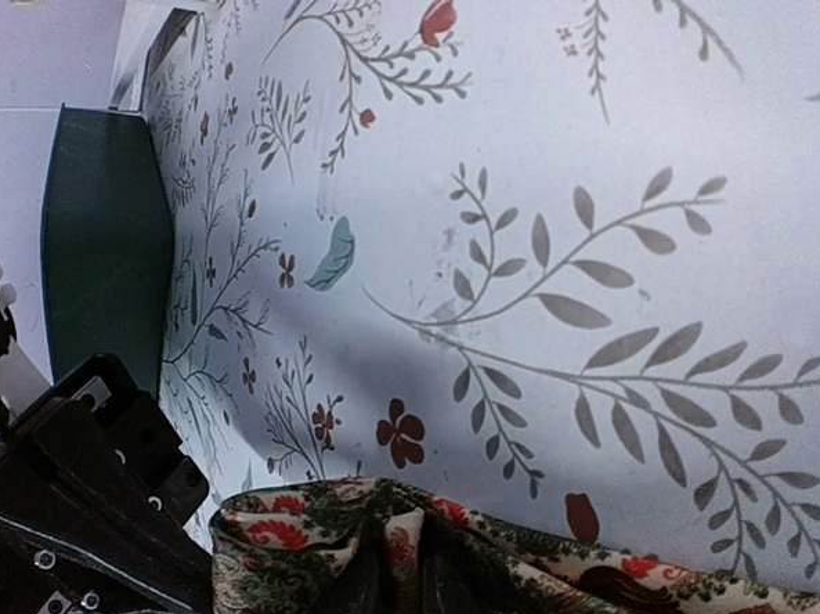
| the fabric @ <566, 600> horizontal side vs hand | Right. |
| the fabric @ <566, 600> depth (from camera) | 0.063 metres. |
